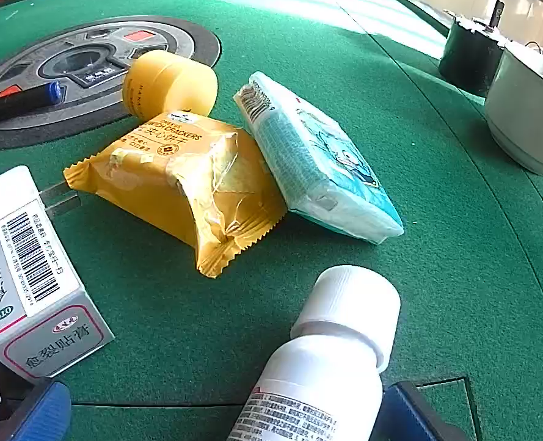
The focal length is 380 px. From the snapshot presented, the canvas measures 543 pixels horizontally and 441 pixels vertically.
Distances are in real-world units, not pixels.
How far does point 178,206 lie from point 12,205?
6.7 centimetres

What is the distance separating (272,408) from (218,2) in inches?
16.70

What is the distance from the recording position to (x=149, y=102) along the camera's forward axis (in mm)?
171

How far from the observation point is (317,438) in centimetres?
7.3

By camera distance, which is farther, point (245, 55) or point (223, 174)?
point (245, 55)

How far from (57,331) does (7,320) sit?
0.052ft

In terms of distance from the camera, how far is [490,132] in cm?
24.2

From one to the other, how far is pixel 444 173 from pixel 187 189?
0.147 meters

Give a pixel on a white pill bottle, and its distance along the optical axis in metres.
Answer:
(305, 427), 0.074 metres

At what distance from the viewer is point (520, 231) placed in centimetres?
17.6

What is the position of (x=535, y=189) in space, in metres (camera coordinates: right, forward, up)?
(0.175, 0.205, 0.028)

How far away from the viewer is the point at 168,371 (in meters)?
0.112

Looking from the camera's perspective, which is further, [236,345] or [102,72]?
[102,72]

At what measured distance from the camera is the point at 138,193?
13.7 cm

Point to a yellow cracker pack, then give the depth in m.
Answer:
[182,183], 0.123 m

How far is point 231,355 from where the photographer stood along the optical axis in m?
0.118

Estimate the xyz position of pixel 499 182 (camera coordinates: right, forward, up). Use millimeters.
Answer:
(141, 202, 28)

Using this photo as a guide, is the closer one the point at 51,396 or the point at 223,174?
the point at 51,396

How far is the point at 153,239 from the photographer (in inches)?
5.78
